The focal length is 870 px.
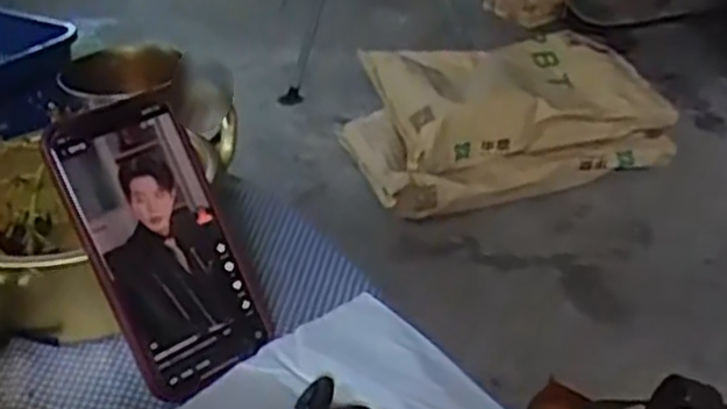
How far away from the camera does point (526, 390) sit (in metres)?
1.662

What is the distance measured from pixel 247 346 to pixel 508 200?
1758mm

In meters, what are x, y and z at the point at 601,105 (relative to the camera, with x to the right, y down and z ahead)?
(0.618, -0.258, 2.263)

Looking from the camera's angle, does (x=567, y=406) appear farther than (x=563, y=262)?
No

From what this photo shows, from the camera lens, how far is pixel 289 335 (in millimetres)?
506

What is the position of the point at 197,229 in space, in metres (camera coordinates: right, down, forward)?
(-0.093, 0.014, 0.485)

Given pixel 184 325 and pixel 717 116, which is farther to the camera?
pixel 717 116

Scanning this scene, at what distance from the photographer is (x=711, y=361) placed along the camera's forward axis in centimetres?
164.8

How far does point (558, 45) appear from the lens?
8.460 feet

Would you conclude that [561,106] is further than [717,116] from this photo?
No

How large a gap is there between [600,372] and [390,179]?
2.393 ft

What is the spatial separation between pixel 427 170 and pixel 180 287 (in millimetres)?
1789

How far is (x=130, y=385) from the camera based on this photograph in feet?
1.561

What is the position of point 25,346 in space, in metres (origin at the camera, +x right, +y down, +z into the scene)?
(-0.198, 0.083, 0.503)

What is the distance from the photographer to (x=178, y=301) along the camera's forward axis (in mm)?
473

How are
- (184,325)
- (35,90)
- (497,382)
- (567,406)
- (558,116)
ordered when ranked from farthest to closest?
(558,116)
(497,382)
(567,406)
(35,90)
(184,325)

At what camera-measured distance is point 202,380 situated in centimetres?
47.7

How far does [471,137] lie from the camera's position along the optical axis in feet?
7.373

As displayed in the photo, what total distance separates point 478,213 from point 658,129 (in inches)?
23.25

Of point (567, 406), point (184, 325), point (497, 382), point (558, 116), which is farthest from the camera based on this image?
point (558, 116)

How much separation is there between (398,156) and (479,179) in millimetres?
217

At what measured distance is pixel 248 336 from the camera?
1.607 feet

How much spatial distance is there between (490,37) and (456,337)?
1.380 metres
